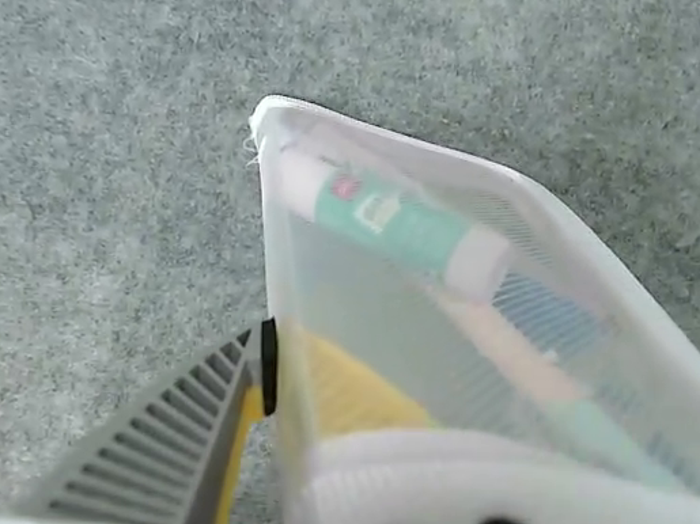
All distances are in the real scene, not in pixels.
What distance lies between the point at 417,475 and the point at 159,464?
0.120 feet

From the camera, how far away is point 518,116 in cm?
25.9

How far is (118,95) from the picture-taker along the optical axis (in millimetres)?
226

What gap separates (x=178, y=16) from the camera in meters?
0.227

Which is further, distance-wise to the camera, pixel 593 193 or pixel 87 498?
pixel 593 193

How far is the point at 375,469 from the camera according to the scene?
0.286 feet

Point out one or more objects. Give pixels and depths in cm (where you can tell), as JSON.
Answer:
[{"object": "blue pen", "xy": [548, 311], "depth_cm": 22.5}, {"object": "translucent mesh pouch", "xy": [426, 373]}]

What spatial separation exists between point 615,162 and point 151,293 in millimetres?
202

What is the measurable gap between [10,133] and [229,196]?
0.082 metres

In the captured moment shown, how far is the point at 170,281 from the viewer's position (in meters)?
0.238

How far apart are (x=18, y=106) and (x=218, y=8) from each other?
0.269 feet

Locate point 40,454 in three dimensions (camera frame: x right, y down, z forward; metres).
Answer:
(-0.121, 0.075, 0.236)

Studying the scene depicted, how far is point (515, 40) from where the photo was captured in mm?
255

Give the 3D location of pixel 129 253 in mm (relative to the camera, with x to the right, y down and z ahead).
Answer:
(-85, -3, 234)

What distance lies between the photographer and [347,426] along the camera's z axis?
98mm

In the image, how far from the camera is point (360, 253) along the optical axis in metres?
0.218
